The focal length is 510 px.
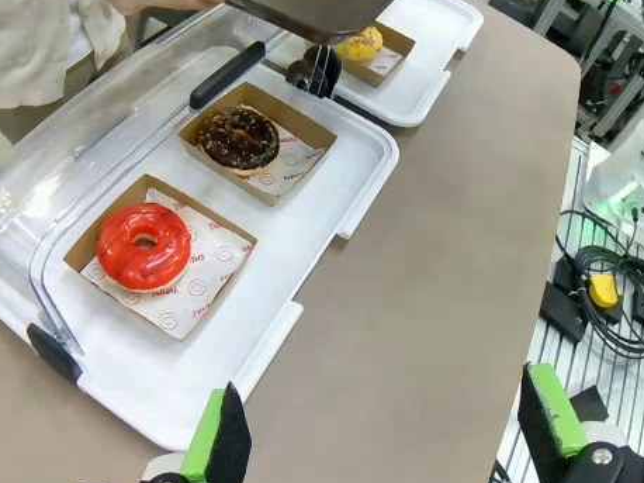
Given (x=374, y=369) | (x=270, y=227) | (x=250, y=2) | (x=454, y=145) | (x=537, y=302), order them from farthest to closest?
(x=454, y=145), (x=537, y=302), (x=270, y=227), (x=374, y=369), (x=250, y=2)

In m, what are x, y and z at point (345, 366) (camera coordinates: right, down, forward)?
(0.022, 0.121, 0.485)

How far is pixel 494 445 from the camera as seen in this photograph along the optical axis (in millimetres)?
475

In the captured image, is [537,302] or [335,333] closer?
[335,333]

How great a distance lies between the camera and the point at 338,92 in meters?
0.67

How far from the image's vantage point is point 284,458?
1.384ft

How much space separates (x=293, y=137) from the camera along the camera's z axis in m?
0.61

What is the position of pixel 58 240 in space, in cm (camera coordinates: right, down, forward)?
(-25.7, -0.1, 45.2)

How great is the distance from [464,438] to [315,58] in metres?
0.47

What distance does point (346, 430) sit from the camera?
1.476 ft

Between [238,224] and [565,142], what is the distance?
0.58m

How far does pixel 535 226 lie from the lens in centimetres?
65.7

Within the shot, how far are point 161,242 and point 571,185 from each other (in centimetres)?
84.1

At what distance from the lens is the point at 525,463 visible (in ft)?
2.04

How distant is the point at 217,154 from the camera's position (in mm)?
545

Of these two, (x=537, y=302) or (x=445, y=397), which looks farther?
(x=537, y=302)

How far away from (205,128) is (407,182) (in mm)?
257
